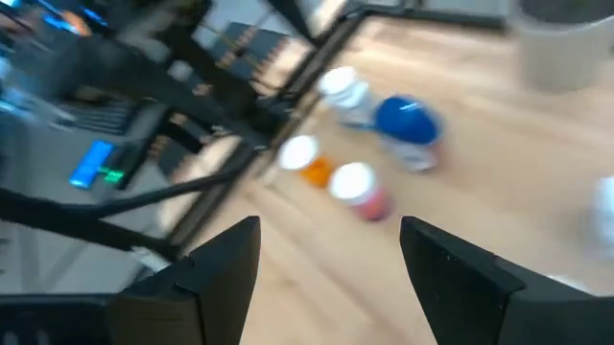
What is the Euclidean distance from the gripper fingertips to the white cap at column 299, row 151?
Around 26 cm to the white cap at column 299, row 151.
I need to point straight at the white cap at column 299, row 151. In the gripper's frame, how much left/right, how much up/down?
It's 2 cm left and 5 cm down in the gripper's frame.
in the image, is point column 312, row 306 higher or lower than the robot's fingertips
In the image, point column 312, row 306 appears lower than the robot's fingertips.
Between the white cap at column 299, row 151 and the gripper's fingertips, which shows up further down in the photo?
In the photo, the gripper's fingertips appear further down.
